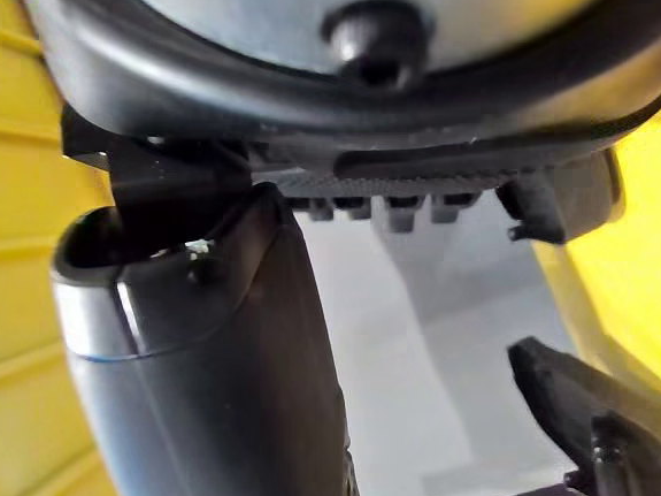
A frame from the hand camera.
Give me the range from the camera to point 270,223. Approximately 6.1 cm.
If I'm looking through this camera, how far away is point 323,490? Approximately 6.7 cm.
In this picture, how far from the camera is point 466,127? Approximately 4.9 cm.
